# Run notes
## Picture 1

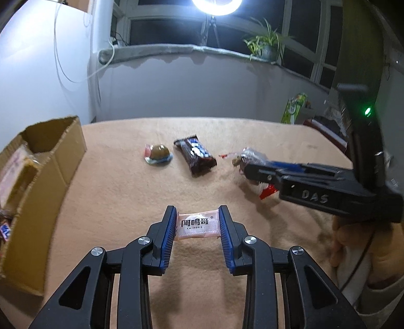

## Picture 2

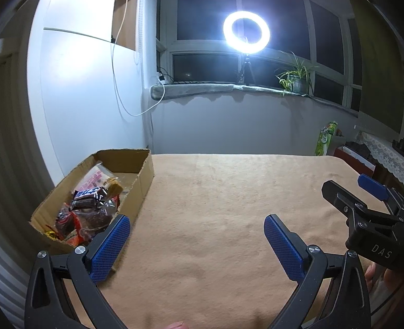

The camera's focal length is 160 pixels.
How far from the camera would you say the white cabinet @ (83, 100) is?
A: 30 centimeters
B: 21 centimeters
A
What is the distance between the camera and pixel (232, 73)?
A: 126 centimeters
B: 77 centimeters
A
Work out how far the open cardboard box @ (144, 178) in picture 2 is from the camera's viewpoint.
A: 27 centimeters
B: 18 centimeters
A
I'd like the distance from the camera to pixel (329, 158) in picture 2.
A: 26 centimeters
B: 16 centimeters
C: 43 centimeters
C
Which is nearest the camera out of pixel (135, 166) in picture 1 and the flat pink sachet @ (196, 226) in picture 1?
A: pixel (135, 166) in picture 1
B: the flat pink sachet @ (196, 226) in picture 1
B
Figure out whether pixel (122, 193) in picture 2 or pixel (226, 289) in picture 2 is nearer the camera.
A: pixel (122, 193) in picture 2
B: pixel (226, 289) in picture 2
B
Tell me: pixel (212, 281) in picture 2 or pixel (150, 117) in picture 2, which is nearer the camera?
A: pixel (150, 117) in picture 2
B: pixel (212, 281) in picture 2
B
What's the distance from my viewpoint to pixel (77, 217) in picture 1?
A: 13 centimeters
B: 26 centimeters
A
